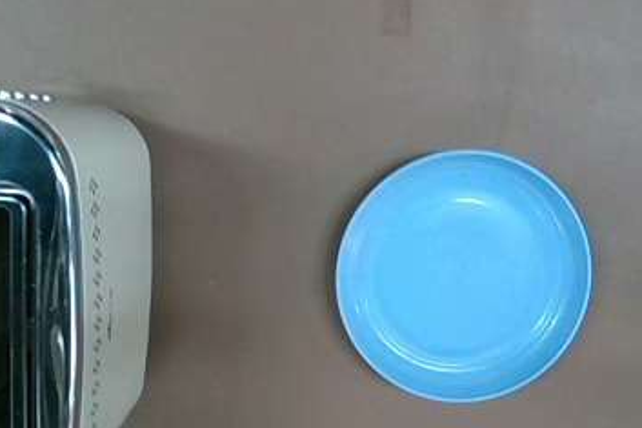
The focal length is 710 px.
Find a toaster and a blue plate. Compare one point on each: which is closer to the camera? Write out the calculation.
Toaster: at (17, 193), depth ≈ 35.6 cm
Blue plate: at (466, 263), depth ≈ 55.5 cm
Compare the depths: 35.6 < 55.5
Closer: toaster
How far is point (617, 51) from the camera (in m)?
0.544
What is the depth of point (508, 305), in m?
0.561
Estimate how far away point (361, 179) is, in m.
0.548
